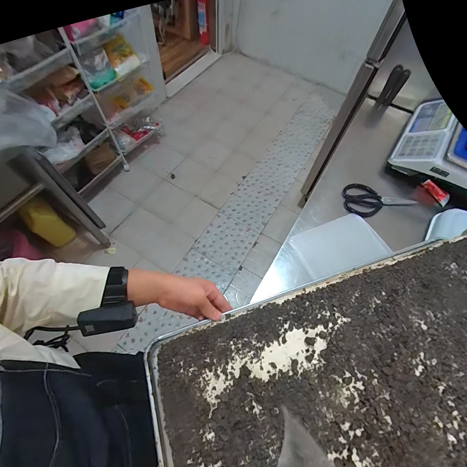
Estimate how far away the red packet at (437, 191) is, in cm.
64.5
